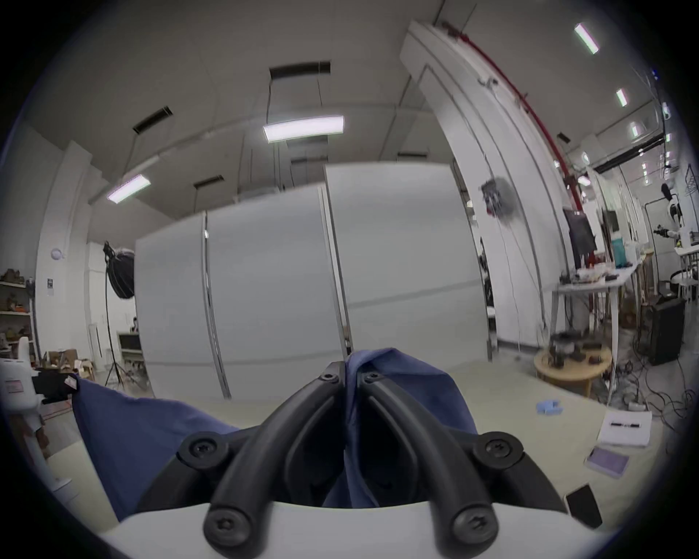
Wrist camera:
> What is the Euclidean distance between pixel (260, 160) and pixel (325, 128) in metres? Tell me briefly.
About 4.07 meters, straight-line.
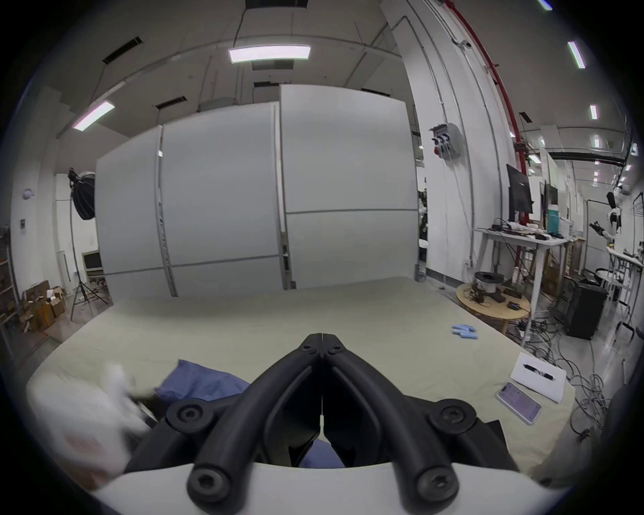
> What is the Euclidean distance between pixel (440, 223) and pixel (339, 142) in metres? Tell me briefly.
About 1.55 meters, straight-line.
